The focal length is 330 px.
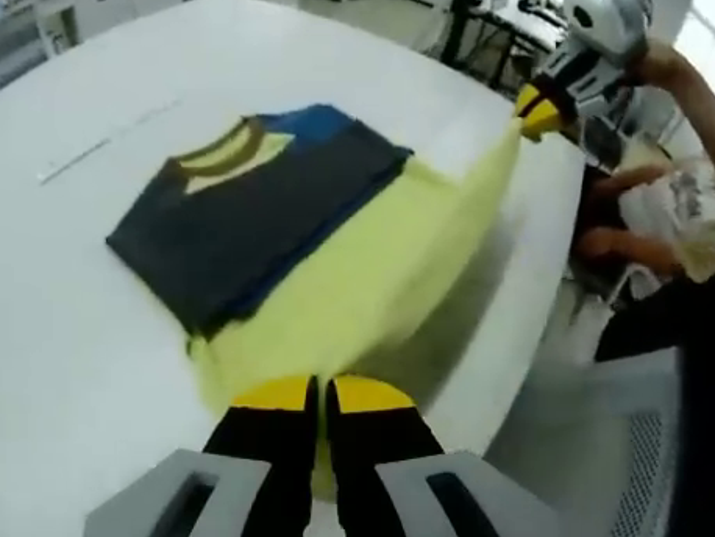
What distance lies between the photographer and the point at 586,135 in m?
1.29

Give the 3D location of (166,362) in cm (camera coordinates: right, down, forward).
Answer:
(-15.0, 8.0, 22.6)

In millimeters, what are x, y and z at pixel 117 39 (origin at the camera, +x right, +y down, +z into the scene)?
(-598, -573, 522)

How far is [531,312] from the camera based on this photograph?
0.31 metres

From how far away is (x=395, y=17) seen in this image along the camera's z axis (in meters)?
2.86

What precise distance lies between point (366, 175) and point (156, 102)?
0.35 metres

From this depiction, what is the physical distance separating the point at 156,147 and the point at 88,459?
0.37m

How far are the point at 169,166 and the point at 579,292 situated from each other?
136.0cm

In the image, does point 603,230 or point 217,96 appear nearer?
point 217,96

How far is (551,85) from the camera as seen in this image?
242mm

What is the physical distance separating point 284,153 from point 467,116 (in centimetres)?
32.4

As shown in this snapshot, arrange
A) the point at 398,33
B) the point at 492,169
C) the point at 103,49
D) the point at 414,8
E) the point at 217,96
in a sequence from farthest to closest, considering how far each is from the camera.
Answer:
the point at 414,8, the point at 398,33, the point at 103,49, the point at 217,96, the point at 492,169

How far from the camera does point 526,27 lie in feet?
1.76

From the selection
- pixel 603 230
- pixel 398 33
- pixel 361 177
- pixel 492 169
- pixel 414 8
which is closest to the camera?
pixel 492 169

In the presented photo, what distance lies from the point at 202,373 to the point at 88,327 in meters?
0.12

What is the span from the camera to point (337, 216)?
0.33m

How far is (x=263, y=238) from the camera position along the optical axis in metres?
0.29

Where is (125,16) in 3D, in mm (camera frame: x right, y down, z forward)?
(-1481, -1628, 1281)

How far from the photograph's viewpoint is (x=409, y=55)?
0.60 m

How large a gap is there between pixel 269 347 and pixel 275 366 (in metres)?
0.02

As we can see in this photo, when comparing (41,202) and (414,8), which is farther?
(414,8)

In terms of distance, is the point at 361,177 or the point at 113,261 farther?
the point at 361,177

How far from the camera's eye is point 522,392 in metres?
0.27
